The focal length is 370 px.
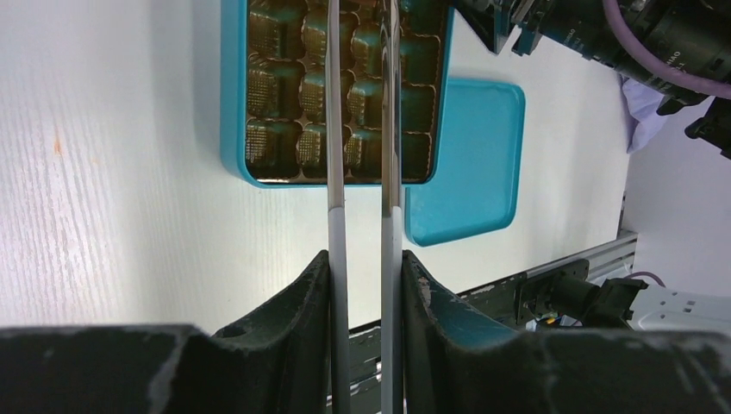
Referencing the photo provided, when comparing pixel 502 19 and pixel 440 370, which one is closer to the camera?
pixel 440 370

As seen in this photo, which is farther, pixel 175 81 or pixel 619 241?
pixel 619 241

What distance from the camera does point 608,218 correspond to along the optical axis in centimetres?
69.1

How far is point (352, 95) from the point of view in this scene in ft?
1.054

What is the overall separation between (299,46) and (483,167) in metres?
0.274

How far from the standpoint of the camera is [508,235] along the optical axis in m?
0.529

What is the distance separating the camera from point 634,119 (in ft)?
2.198

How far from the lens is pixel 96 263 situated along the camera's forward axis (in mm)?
265

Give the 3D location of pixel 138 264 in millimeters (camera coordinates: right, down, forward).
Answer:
(-177, 42, 280)

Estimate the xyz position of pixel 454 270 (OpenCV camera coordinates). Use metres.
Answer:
(0.107, 0.080, 0.480)

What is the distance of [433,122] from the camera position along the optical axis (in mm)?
344

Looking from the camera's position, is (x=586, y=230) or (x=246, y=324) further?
(x=586, y=230)

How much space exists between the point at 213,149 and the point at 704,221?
84.1 centimetres

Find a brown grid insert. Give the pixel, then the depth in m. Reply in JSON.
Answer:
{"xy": [284, 85], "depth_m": 0.293}

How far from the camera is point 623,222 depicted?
31.42 inches

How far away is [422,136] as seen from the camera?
13.64 inches

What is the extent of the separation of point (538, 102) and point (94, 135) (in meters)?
0.499

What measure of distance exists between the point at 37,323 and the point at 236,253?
13.7 cm
